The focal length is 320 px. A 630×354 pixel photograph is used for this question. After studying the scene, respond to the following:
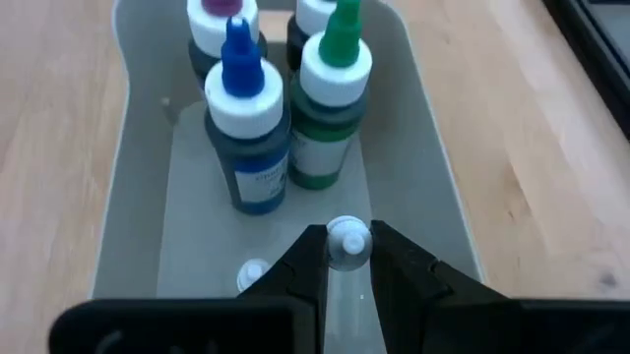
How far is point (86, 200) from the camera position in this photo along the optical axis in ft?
0.596

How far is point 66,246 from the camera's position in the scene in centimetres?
17.0

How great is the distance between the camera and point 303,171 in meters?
0.177

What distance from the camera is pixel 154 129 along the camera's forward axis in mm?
175

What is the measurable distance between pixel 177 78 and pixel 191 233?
91mm

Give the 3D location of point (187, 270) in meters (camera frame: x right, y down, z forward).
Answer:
(-0.070, 0.050, 0.171)

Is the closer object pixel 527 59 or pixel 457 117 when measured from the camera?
pixel 457 117

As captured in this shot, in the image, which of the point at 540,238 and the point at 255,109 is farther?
the point at 540,238

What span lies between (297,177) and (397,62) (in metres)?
0.082

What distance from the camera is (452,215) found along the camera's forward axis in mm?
121

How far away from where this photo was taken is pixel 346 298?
0.175 meters

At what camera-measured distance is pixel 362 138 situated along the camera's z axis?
0.213m

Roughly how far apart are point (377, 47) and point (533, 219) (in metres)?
0.156

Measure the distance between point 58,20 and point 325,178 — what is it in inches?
9.28

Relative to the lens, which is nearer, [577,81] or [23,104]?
[23,104]

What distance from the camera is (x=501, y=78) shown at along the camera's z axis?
26.8cm

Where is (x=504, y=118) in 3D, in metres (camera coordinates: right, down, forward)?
(0.148, -0.048, 0.249)

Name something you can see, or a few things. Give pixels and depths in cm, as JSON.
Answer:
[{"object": "blue-tipped bottle", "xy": [246, 128], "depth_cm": 11.1}, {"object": "small food coloring bottle", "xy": [346, 242], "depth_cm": 9.0}]
